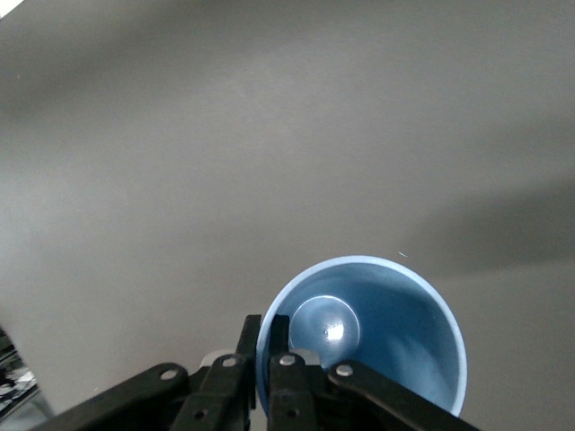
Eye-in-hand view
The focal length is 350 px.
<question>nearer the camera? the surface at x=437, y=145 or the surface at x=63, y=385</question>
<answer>I'd say the surface at x=437, y=145.</answer>
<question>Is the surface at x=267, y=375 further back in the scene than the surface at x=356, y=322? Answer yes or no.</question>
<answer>no</answer>
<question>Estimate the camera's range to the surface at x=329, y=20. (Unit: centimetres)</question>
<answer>It's 36.3 cm away.</answer>
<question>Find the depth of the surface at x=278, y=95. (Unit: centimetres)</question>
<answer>The depth is 40.6 cm.</answer>
